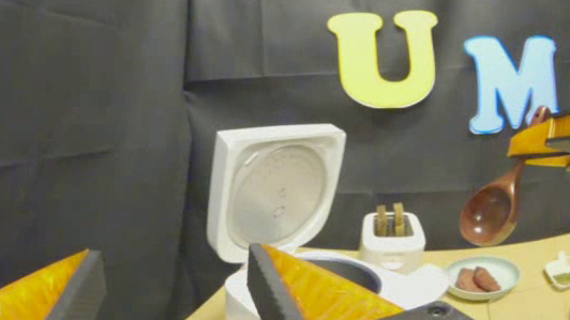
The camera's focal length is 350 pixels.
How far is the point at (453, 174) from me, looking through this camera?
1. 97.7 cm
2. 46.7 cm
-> 1.
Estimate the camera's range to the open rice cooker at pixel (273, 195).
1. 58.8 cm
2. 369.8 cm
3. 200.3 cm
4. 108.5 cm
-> 1.
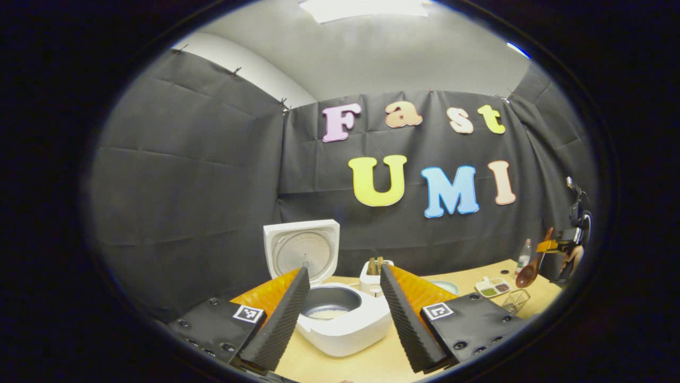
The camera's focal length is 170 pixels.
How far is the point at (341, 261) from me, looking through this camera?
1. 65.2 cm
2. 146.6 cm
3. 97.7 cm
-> 3.
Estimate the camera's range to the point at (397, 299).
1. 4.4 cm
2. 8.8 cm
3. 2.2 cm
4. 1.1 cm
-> 2.
